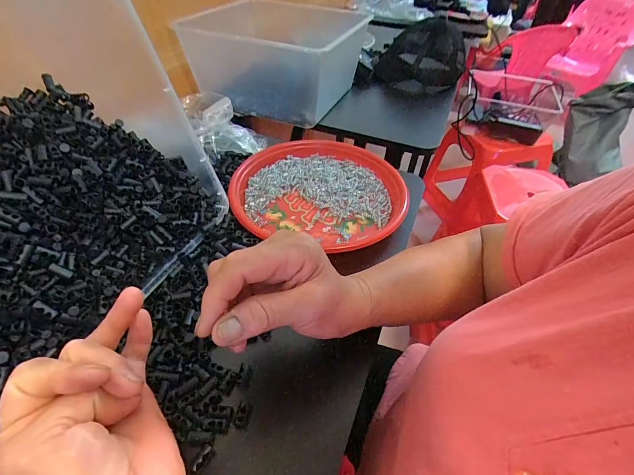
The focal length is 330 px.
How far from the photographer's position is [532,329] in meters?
0.21

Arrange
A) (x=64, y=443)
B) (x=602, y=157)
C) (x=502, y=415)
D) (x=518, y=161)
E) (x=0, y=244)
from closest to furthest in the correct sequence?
(x=64, y=443)
(x=502, y=415)
(x=0, y=244)
(x=518, y=161)
(x=602, y=157)

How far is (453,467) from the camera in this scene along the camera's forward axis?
20.0 centimetres

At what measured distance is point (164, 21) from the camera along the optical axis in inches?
20.85

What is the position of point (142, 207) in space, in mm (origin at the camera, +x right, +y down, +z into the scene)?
(-180, -31, 339)

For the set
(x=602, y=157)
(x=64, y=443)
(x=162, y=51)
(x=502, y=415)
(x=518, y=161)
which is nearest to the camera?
(x=64, y=443)

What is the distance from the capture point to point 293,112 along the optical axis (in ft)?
2.38

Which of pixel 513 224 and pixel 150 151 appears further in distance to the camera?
pixel 150 151

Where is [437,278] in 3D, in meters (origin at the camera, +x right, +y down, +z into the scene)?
(0.118, 0.040, 0.321)

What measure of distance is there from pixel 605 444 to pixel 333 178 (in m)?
0.41

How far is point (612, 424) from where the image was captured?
149 millimetres

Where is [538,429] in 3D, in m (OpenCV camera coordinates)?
(0.117, 0.102, 0.174)

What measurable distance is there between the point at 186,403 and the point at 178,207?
7.77 inches

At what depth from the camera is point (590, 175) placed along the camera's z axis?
1.69 metres

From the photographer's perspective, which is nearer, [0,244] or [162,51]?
[0,244]

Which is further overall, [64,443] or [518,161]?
[518,161]

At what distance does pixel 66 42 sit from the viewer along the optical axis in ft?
1.08

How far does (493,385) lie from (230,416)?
0.645 ft

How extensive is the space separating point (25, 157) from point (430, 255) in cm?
40.1

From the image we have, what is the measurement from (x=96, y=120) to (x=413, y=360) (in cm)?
51.1

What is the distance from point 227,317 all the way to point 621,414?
0.20 m

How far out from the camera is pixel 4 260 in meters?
0.26

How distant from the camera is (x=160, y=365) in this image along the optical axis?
291 mm
